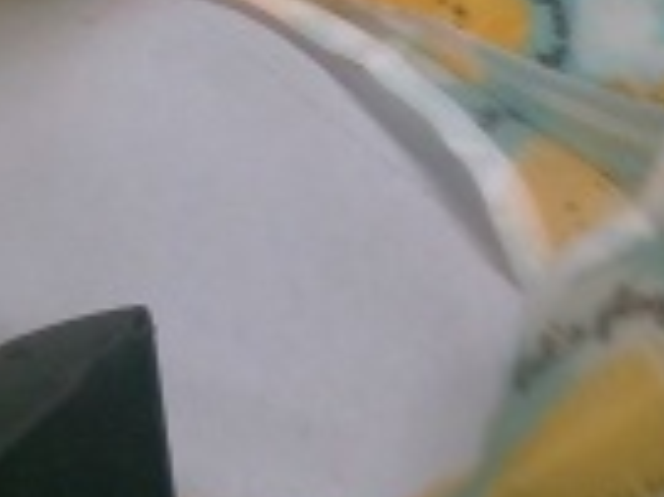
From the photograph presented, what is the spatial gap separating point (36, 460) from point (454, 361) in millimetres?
105

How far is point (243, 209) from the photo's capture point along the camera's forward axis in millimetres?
207

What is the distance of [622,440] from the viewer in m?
0.112

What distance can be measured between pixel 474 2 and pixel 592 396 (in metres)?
0.127

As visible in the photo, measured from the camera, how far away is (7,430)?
0.076 metres

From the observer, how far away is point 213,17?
0.243 meters

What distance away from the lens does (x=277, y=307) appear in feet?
0.629

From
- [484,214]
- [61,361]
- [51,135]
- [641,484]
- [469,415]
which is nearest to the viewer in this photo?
[61,361]

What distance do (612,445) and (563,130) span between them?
8.8 centimetres

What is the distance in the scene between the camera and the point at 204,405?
0.604 feet

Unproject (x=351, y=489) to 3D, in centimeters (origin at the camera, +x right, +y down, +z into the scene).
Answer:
(0.3, 3.7, 16.6)

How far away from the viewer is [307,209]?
0.203 meters

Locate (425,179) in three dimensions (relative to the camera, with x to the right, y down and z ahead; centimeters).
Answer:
(1.8, -1.3, 19.9)

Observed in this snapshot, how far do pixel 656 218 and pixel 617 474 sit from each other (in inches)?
1.39

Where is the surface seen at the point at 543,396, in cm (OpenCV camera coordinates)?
(2.3, 1.6, 11.7)

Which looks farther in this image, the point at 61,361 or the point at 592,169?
the point at 592,169

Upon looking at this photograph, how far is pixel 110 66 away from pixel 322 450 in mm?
107

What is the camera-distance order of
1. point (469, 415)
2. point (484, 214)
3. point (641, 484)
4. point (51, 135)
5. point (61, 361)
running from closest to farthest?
point (61, 361) → point (641, 484) → point (469, 415) → point (484, 214) → point (51, 135)

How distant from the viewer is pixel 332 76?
22.1 centimetres

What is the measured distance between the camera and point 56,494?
0.258ft

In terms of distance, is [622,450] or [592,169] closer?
[622,450]

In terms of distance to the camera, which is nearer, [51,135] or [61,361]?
[61,361]

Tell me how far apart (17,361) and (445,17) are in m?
0.153
